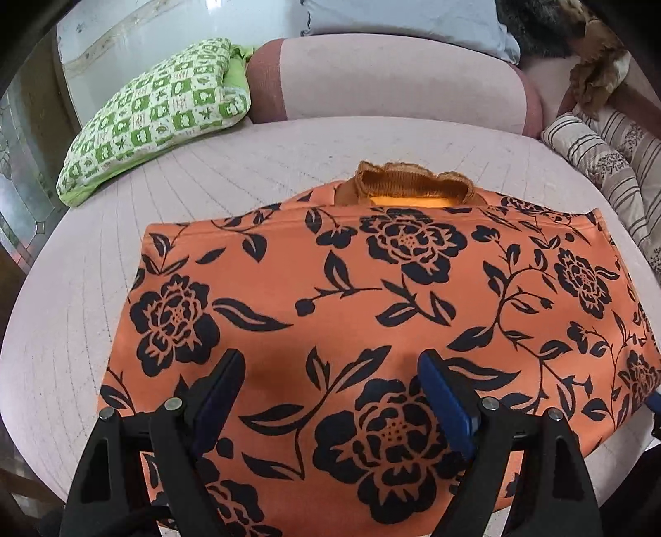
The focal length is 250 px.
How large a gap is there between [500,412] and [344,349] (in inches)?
3.41

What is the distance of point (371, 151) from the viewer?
0.328 m

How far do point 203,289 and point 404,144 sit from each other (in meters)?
0.351

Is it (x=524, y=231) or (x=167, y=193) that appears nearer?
(x=524, y=231)

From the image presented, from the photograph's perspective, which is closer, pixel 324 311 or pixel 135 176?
pixel 324 311

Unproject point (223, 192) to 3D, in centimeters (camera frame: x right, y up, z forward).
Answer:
(-13.4, 11.3, 28.4)

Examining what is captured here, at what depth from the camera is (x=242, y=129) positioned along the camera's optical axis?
43.4 cm

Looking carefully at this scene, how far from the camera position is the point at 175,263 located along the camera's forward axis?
0.583 ft

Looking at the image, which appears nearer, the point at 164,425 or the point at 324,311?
the point at 164,425

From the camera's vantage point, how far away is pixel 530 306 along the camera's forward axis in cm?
13.8

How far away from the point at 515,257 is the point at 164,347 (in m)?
0.268

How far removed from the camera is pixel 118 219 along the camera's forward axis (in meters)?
0.280

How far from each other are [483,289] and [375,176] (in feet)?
0.468

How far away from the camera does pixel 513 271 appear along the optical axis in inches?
6.28

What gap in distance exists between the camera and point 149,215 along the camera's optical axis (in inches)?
10.75

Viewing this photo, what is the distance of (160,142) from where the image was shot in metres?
0.369

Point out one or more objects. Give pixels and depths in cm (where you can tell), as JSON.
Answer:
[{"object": "pale quilted bed", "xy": [62, 331]}, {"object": "green checked pillow", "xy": [157, 116], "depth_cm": 33.3}, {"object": "pink bolster", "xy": [393, 79], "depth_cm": 43.4}]

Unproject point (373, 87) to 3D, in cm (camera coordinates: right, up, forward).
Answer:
(9.7, 44.5, 45.1)
